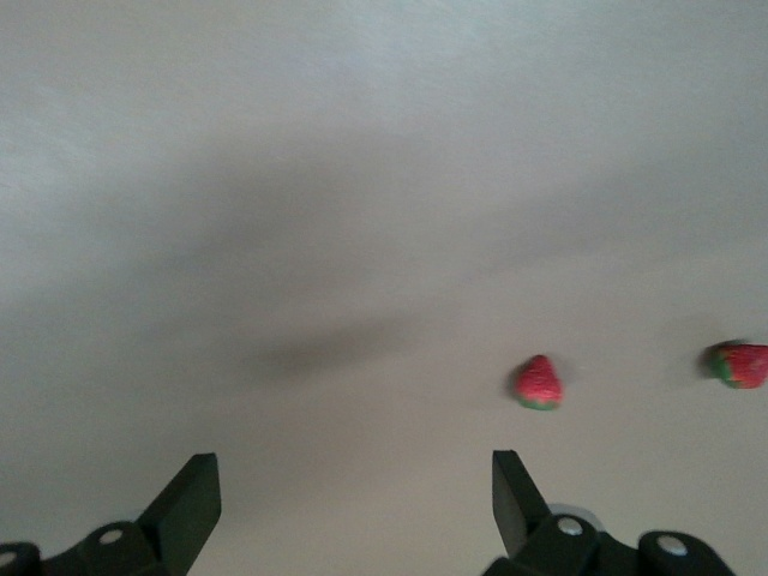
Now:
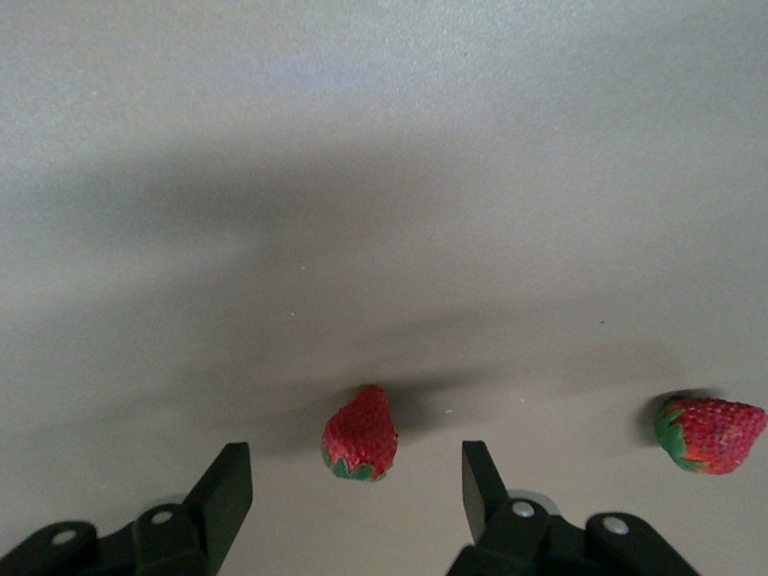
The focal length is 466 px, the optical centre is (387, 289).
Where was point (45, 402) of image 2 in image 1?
[345, 388]
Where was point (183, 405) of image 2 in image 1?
[427, 381]
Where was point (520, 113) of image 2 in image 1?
[627, 198]
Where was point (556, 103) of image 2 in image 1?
[646, 191]
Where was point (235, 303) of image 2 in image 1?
[466, 316]
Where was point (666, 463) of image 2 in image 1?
[719, 387]
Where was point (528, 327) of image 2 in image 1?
[632, 312]
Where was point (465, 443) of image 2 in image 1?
on the gripper
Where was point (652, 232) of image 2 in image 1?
[701, 251]
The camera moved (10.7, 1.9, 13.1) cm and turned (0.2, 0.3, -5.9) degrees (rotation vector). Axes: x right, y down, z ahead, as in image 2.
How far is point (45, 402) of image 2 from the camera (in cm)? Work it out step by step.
Same point in image 1: (345, 388)
Lens distortion: small
Corrected for the turn = (345, 388) rotated by (-0.2, -0.3, 5.9) degrees = (332, 385)
Disparity in x = 332 - 45 = 287 px
Pixels from centre = 332 - 387 = -55 px
Depth = (focal length × move right - pixels from centre × move ahead) / disparity = (466 × 10.7 - (-55) × 13.1) / 287 = (4986.2 - (-720.5)) / 287 = 5706.7 / 287 = 19.9 cm
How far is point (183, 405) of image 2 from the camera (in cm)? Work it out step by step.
Same point in image 1: (427, 381)
Lens distortion: small
Corrected for the turn = (427, 381) rotated by (-0.2, -0.3, 5.9) degrees = (415, 386)
Disparity in x = 415 - 183 = 232 px
Pixels from centre = 415 - 387 = 28 px
Depth = (focal length × move right - pixels from centre × move ahead) / disparity = (466 × 10.7 - 28 × 13.1) / 232 = (4986.2 - 366.8) / 232 = 4619.4 / 232 = 19.9 cm
